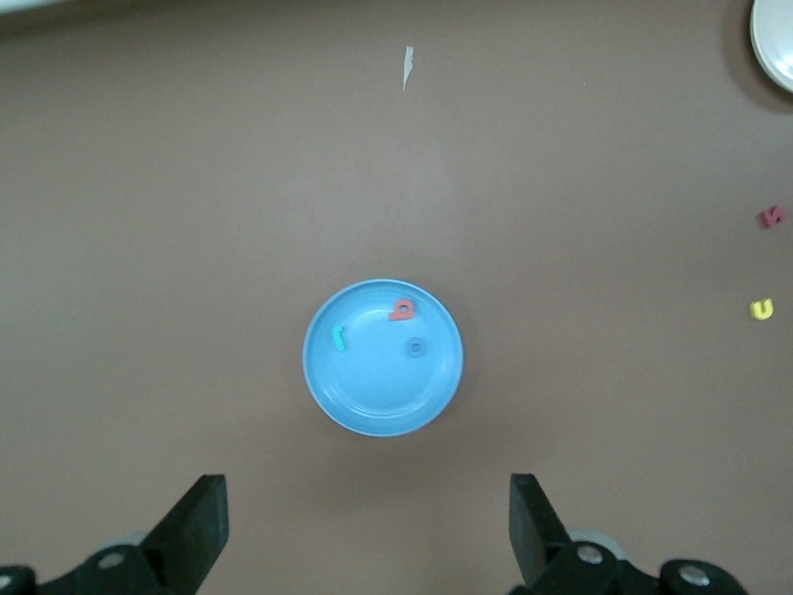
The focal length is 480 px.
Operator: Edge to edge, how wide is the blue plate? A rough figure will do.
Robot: 8 in.
